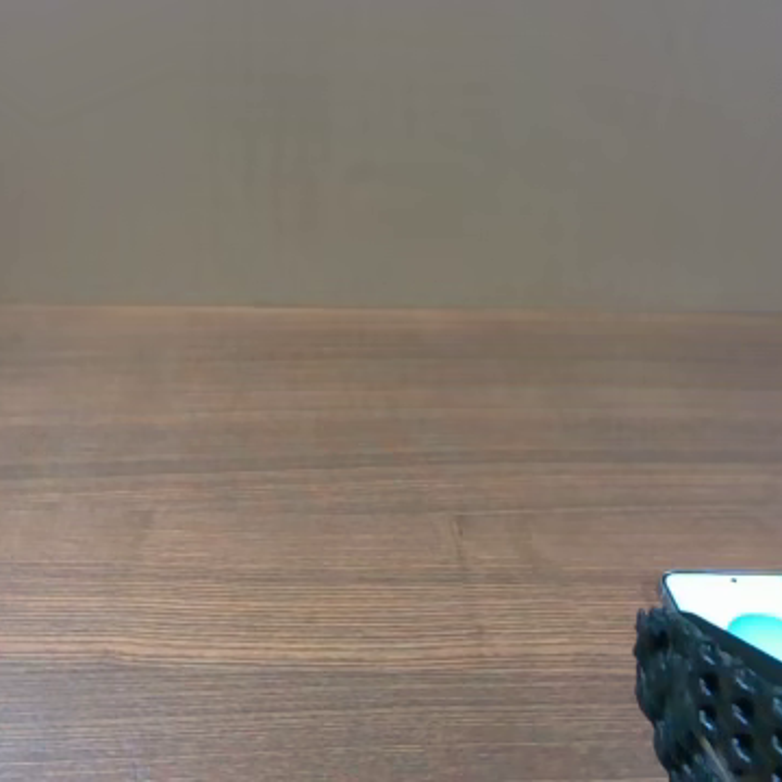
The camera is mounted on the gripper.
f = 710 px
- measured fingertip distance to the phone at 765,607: 12.2 inches
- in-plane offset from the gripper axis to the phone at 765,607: right 8.0 inches and down 6.2 inches
